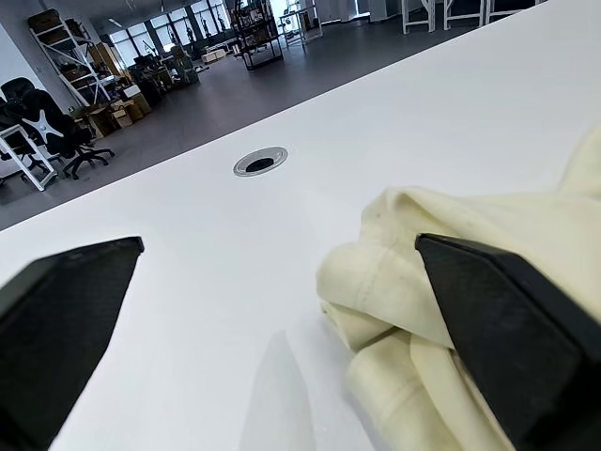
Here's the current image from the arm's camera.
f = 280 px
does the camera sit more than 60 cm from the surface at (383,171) Nope.
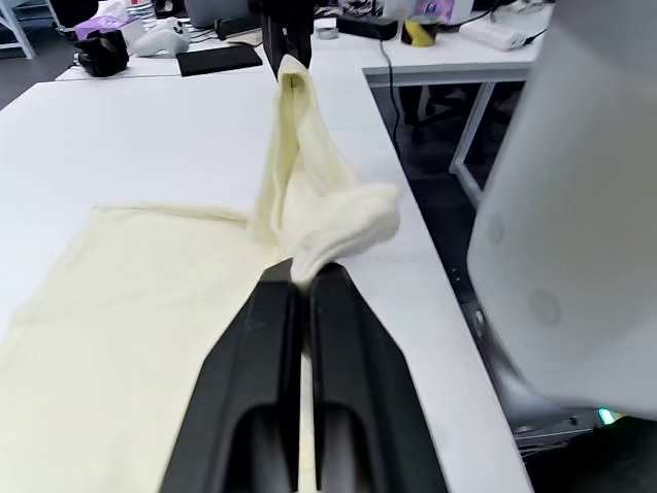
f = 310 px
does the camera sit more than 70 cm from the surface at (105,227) Nope.
